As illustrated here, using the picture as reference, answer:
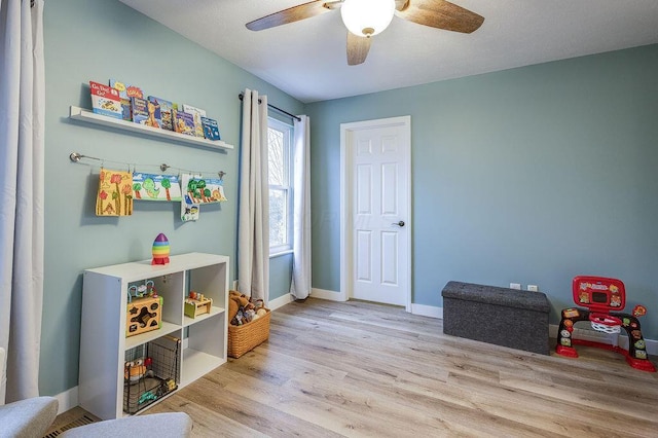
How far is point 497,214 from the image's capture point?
296cm

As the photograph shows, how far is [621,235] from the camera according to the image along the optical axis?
2529 millimetres

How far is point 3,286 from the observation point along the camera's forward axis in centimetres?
138

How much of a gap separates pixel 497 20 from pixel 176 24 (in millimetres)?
2258

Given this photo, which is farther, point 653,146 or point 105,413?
point 653,146

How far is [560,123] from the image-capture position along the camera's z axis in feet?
8.91

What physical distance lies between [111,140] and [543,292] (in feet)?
11.8

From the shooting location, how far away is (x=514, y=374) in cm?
211

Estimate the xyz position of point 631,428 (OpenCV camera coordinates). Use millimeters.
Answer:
(1576, 1089, 1597)

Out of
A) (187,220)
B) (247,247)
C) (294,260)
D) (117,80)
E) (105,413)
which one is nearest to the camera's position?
(105,413)

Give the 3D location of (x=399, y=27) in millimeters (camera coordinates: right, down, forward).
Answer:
(508, -1383, 2213)

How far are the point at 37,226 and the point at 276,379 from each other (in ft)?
5.21

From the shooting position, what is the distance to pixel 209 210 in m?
2.60

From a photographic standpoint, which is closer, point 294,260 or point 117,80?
point 117,80

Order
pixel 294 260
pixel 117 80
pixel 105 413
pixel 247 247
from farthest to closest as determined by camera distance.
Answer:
1. pixel 294 260
2. pixel 247 247
3. pixel 117 80
4. pixel 105 413

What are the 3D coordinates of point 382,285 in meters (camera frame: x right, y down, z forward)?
(0.63, 0.78, 3.61)

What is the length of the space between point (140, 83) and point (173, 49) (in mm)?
418

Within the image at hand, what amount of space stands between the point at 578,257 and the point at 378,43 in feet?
8.14

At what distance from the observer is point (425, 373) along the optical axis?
2.12 metres

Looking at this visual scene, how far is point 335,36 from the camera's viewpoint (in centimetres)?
234

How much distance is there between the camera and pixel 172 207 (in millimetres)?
2301

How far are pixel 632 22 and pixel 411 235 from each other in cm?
231

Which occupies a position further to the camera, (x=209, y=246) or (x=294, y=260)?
(x=294, y=260)
